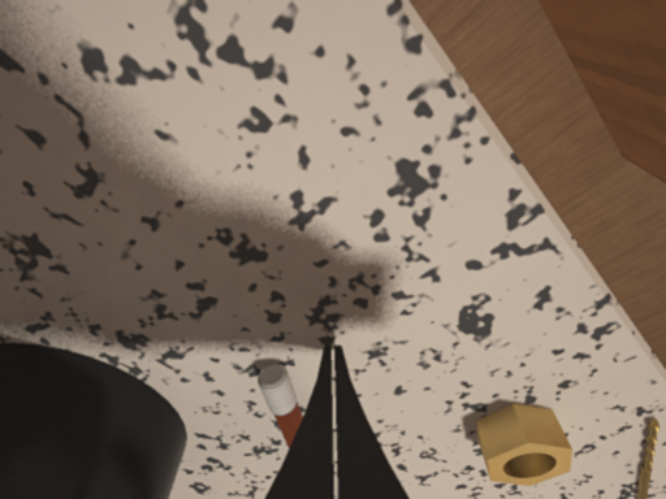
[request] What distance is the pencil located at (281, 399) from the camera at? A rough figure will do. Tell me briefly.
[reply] I'd say 4 inches.
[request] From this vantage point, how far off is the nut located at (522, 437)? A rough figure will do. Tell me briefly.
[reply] The camera is 5 inches from the nut located at (522, 437).
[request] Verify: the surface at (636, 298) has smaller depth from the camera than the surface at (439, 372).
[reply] no
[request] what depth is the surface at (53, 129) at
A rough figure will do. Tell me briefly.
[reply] I'd estimate 3 inches.
